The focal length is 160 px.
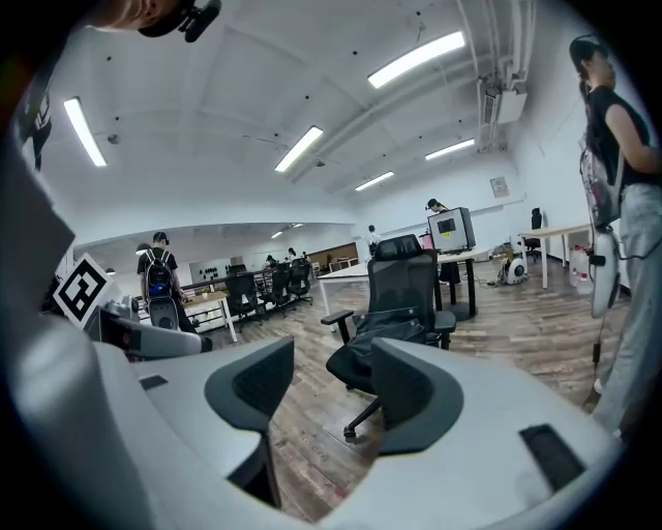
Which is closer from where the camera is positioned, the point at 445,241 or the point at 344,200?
the point at 445,241

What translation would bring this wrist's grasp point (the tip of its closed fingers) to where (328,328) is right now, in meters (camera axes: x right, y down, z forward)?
(-0.039, 0.971, 2.026)

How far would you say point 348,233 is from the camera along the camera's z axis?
5736 millimetres

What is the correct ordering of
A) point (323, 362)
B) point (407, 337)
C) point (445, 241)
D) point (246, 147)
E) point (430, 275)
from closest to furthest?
point (407, 337) → point (430, 275) → point (323, 362) → point (445, 241) → point (246, 147)

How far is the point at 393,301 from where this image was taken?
40.00 inches

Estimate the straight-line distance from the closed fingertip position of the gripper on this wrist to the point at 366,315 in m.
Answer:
0.679

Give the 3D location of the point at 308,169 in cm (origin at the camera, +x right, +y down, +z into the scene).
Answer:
(-62.4, -243.0, 389.7)

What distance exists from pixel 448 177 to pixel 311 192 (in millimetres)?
4328

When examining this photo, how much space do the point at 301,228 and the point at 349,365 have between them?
5428mm

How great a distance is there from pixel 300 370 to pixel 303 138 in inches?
118.72

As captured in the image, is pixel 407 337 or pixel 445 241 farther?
pixel 445 241

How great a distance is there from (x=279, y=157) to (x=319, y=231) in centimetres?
298.4

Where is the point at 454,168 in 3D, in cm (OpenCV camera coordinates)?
(362.6, -264.7, 348.6)

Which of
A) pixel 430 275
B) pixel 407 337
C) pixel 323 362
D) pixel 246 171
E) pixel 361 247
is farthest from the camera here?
pixel 361 247

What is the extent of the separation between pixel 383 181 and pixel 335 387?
229.36 inches

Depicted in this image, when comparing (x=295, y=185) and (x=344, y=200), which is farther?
(x=344, y=200)

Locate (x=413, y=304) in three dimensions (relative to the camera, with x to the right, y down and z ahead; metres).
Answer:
(0.533, 0.306, 0.923)

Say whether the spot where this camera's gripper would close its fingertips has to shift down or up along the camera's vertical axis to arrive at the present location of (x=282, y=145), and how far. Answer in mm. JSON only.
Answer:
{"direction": "up", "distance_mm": 2067}

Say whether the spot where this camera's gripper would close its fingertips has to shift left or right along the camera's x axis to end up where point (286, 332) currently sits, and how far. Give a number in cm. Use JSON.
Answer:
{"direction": "left", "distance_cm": 69.0}

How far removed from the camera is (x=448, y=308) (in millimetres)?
1767

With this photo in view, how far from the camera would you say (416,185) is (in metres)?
4.430

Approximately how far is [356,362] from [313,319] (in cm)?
207.5

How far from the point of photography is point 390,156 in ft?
12.548

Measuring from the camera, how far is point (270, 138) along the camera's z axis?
267.6cm

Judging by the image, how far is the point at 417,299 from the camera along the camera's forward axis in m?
0.919

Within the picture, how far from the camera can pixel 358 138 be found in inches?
121.36

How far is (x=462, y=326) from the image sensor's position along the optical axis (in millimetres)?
1303
